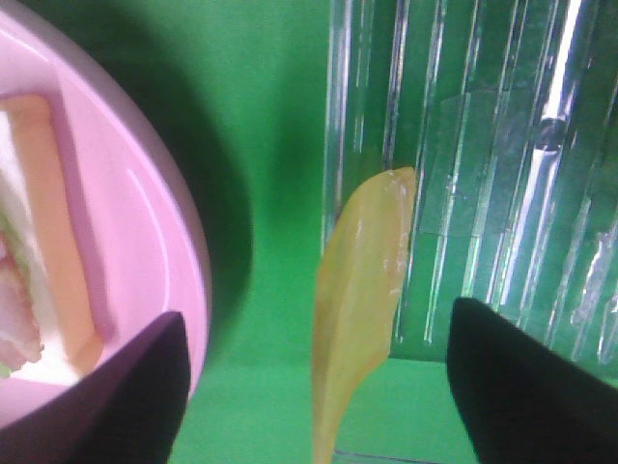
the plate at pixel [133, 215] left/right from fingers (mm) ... left by 64
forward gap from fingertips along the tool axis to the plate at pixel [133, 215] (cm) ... 7
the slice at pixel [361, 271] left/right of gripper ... right
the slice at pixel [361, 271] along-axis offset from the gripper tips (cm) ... 3
